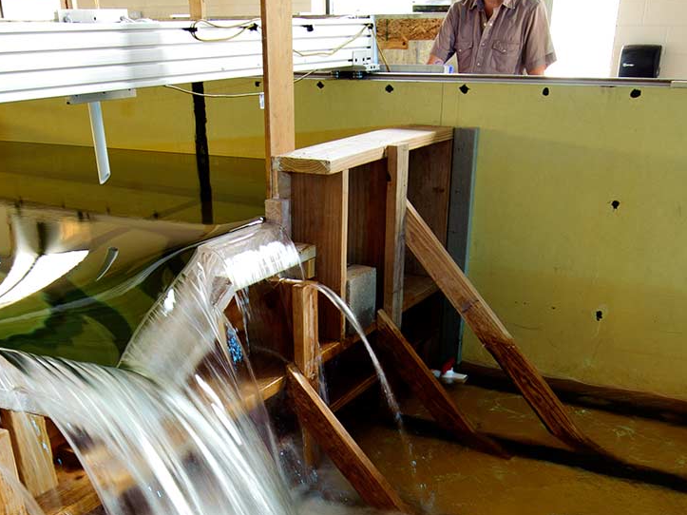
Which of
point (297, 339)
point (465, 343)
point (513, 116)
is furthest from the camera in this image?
point (465, 343)

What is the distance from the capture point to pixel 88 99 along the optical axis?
6.49 ft

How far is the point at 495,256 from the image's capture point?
293cm

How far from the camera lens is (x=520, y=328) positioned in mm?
3025

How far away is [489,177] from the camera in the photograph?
280 centimetres

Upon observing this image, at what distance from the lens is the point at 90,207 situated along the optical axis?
3014mm

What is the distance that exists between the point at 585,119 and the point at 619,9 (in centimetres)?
229

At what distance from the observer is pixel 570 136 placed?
103 inches

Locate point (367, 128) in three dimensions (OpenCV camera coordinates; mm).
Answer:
(89, -535, 2880)

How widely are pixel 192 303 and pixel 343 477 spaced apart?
37.5 inches

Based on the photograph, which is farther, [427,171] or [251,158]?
[251,158]

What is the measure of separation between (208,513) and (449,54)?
2.38 metres

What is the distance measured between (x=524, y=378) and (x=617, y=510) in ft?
1.68

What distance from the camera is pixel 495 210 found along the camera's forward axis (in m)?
2.85

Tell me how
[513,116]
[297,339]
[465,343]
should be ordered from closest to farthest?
[297,339] < [513,116] < [465,343]

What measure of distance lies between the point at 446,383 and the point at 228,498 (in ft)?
4.88

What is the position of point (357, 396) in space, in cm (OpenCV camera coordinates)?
(5, 54, 272)

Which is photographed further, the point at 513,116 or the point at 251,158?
the point at 251,158

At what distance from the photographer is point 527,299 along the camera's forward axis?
2.96m

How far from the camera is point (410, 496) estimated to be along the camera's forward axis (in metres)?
2.42

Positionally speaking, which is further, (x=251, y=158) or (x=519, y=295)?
(x=251, y=158)

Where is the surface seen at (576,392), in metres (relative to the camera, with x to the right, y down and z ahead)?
(0.98, 0.58, 3.03)

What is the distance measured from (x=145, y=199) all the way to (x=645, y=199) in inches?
81.5
